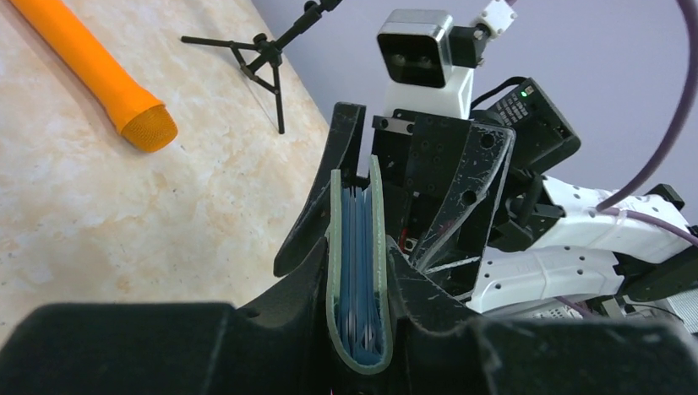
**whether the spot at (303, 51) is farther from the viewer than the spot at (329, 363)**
yes

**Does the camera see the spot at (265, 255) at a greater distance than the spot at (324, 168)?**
yes

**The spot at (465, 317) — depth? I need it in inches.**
2.9

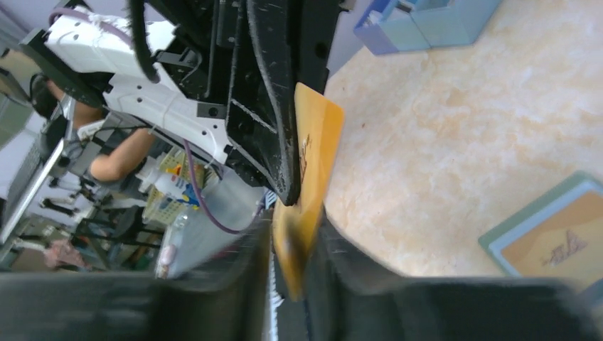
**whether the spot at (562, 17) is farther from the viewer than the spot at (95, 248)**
no

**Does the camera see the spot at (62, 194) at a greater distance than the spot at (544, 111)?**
yes

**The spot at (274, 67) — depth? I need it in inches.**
5.6

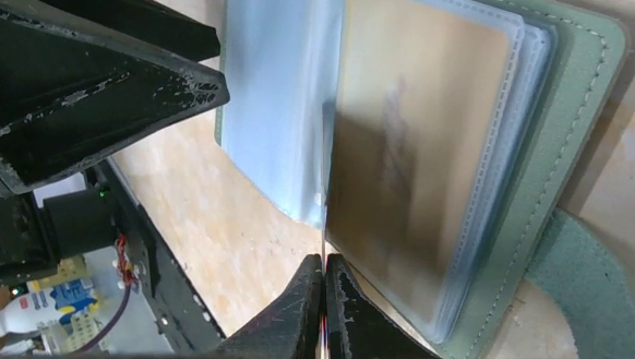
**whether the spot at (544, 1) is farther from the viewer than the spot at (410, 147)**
no

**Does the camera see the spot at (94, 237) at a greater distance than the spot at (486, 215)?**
yes

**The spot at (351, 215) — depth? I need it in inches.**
6.0

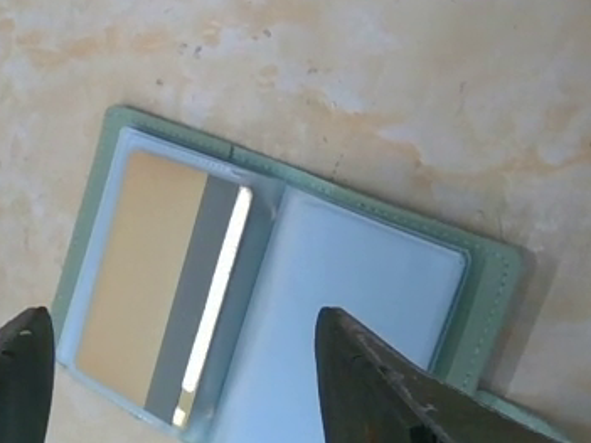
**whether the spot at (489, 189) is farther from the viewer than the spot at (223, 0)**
no

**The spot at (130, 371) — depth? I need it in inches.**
10.0

